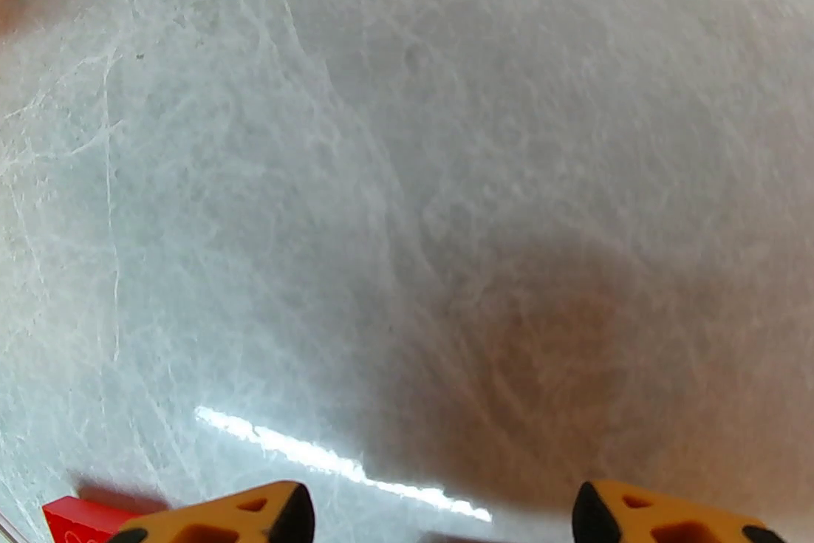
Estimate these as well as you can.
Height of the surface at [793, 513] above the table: 0.0 centimetres
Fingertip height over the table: 4.7 centimetres
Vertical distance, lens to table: 14.0 centimetres
